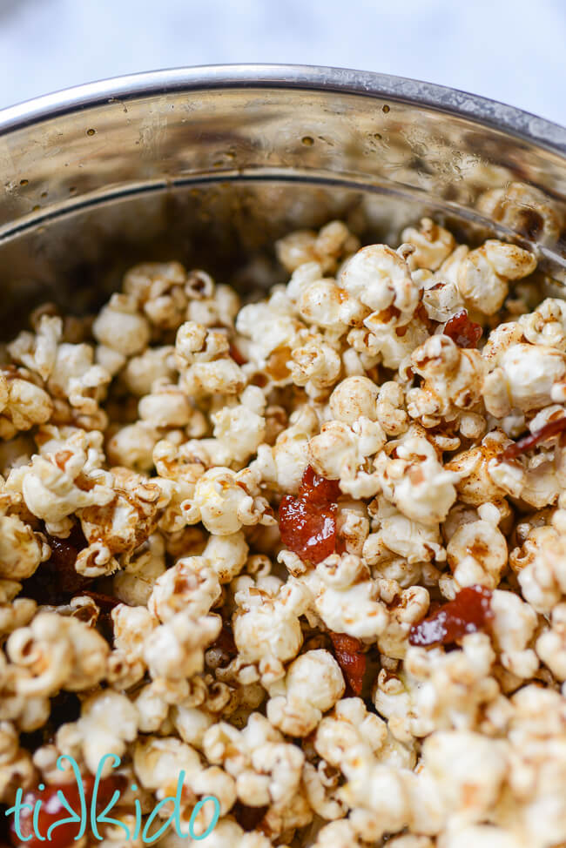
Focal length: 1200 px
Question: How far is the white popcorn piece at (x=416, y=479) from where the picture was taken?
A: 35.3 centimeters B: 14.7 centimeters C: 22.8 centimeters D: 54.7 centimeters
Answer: A

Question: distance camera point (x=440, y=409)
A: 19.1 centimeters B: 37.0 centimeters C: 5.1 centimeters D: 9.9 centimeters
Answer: B

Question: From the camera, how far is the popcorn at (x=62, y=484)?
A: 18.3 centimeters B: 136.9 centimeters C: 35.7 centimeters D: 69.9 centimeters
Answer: C

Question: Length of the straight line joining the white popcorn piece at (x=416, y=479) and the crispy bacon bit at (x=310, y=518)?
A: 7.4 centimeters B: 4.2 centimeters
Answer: B

